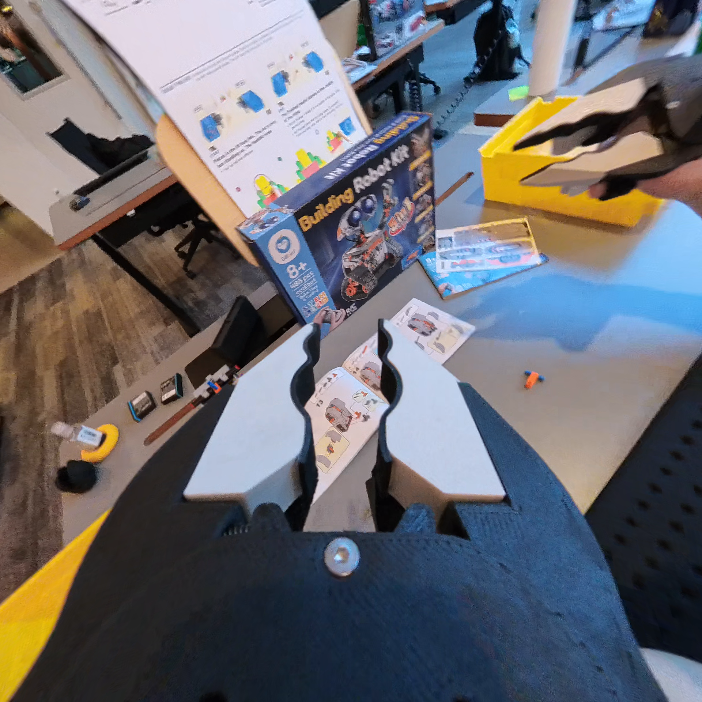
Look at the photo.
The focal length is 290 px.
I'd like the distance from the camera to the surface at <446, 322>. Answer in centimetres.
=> It's 48 centimetres away.
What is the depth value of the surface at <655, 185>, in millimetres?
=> Its depth is about 297 millimetres.
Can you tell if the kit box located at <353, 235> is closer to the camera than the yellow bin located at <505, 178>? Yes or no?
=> Yes.
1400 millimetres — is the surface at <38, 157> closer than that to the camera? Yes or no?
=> No.
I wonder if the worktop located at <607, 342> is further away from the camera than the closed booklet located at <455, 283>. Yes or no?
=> No.
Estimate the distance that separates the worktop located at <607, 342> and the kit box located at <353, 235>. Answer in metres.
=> ~0.38 metres
